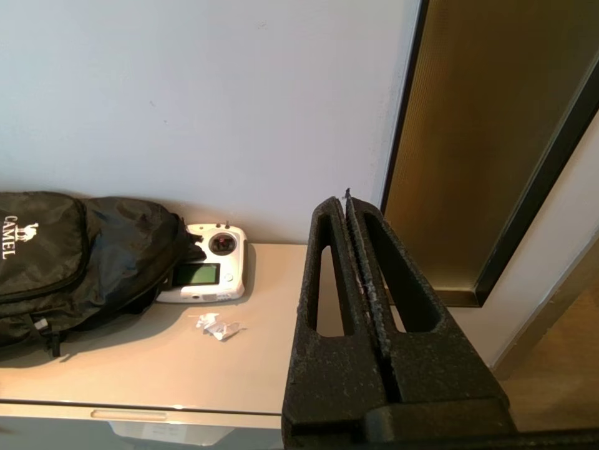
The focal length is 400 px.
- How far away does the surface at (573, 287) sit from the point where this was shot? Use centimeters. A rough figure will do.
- 95 cm
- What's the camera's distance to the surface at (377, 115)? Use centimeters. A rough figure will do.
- 63 cm
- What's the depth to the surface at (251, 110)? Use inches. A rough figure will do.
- 25 in
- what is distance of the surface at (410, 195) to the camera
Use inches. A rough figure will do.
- 30 in
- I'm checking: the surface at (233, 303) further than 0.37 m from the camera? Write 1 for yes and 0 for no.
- 1
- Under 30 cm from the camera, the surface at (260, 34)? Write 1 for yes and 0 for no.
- 0
